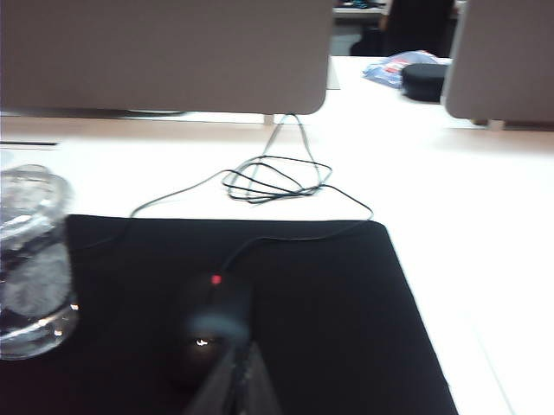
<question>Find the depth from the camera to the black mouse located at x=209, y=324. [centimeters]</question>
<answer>25.8 cm.</answer>
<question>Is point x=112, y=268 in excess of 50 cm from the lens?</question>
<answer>No.</answer>
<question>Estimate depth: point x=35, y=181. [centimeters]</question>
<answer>25.4 cm.</answer>
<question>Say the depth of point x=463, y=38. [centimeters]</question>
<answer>62.5 cm.</answer>
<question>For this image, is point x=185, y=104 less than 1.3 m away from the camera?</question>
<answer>Yes.</answer>
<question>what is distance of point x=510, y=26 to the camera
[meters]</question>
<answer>0.609 m.</answer>
